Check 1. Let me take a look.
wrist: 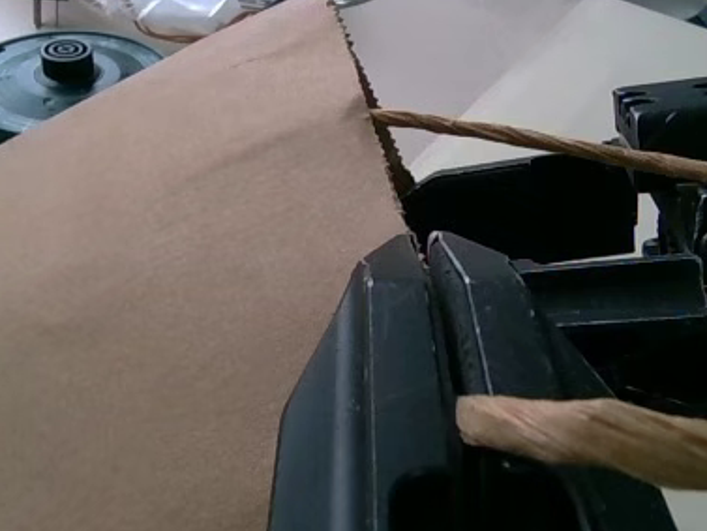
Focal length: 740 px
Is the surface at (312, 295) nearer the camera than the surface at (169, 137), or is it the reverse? surface at (312, 295)
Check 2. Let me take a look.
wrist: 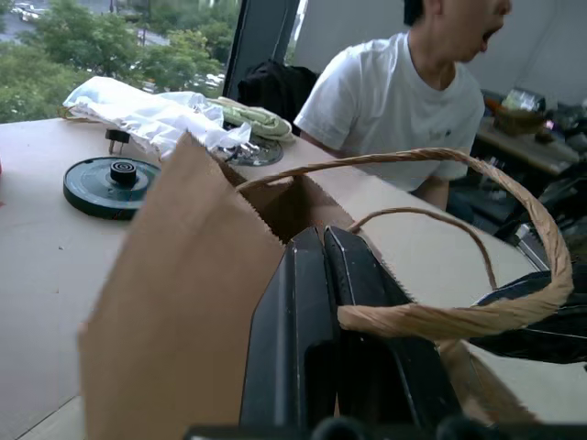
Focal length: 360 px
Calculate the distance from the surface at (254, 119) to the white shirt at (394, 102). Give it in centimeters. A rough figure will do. 38
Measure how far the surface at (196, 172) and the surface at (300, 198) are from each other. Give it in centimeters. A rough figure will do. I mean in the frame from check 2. 5
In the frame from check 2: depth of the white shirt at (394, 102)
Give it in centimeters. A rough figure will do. 88
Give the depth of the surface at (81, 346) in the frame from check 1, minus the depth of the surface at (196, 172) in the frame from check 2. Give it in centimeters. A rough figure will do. -4
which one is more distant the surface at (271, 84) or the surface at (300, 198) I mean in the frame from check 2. surface at (271, 84)
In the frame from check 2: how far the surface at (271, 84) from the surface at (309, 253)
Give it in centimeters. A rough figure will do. 97
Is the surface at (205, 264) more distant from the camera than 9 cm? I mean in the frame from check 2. yep
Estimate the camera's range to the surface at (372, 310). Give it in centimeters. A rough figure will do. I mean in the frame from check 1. 7
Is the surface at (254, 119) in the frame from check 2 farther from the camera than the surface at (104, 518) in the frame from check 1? yep
